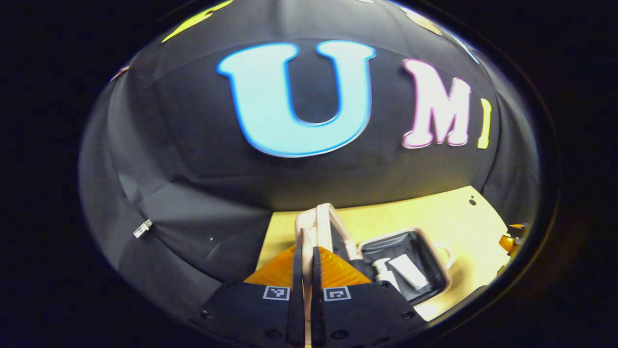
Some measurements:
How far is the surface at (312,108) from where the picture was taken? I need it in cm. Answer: 28.1
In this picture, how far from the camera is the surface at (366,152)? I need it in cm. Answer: 35.7
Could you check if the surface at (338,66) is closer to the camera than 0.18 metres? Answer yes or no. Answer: no
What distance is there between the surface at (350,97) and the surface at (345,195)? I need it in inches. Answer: 12.7
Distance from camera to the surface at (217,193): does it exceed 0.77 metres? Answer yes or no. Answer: no
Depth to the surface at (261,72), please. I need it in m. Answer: 0.219
